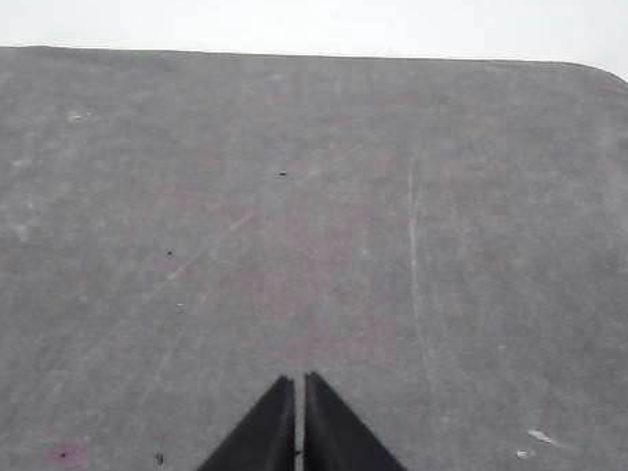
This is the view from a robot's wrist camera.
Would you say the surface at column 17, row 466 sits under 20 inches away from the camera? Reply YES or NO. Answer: YES
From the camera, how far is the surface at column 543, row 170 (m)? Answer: 0.487 metres
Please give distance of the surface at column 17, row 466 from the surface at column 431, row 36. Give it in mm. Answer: 604 millimetres
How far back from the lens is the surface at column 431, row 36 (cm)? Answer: 69.6 centimetres
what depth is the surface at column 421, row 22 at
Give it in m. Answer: 0.687 metres
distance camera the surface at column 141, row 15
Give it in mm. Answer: 659 millimetres
